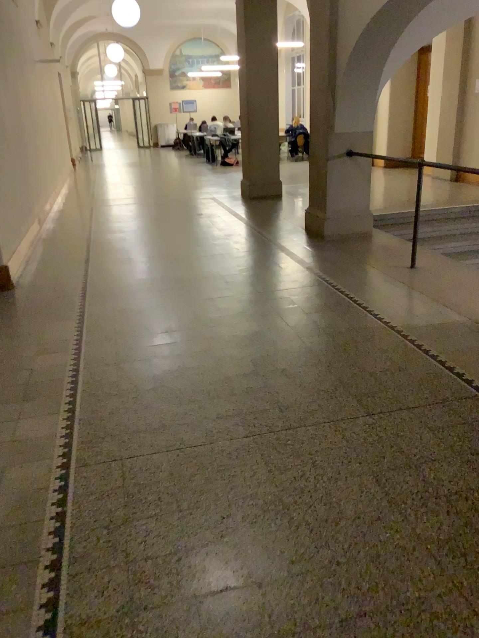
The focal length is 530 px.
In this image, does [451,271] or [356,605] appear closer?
[356,605]

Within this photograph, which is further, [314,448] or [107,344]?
[107,344]

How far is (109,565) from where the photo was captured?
1791 millimetres

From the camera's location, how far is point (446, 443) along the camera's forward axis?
2342 millimetres

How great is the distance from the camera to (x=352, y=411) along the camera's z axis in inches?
104

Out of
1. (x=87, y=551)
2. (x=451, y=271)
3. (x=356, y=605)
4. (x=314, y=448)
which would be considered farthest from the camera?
(x=451, y=271)

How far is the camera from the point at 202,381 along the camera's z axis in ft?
9.80

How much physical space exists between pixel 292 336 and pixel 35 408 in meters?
1.64

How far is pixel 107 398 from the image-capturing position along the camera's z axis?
2.86 meters

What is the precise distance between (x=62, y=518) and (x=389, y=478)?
1292 millimetres

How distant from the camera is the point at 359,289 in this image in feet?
14.3

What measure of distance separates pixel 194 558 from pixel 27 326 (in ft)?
8.71

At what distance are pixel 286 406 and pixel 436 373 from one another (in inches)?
35.2

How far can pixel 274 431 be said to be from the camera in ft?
8.21

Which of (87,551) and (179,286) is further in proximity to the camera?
(179,286)

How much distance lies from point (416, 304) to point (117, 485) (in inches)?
105

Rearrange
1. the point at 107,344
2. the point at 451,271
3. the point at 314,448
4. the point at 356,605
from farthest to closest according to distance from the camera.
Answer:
the point at 451,271 > the point at 107,344 > the point at 314,448 > the point at 356,605

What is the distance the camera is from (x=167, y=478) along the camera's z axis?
86.9 inches

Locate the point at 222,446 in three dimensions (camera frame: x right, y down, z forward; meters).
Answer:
(-0.07, 0.61, 2.41)

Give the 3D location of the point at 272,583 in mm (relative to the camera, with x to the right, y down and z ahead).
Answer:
(107, 867, 1688)

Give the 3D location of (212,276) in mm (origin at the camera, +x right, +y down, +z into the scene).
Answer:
(-245, -328, 4902)

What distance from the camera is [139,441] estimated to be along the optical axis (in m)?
2.48

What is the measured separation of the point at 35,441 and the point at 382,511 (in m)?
1.61
